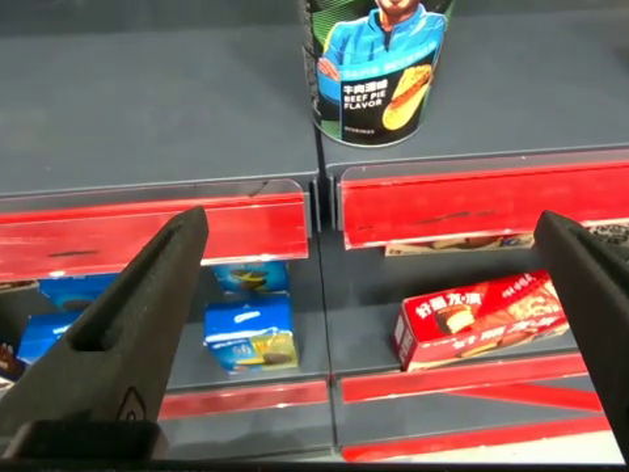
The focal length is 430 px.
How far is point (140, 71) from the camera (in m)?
0.263
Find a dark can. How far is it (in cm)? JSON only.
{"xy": [374, 38], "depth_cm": 17.8}
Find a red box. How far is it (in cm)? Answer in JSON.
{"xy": [464, 321], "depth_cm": 46.3}
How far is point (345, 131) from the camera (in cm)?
21.9
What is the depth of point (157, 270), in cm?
9.4
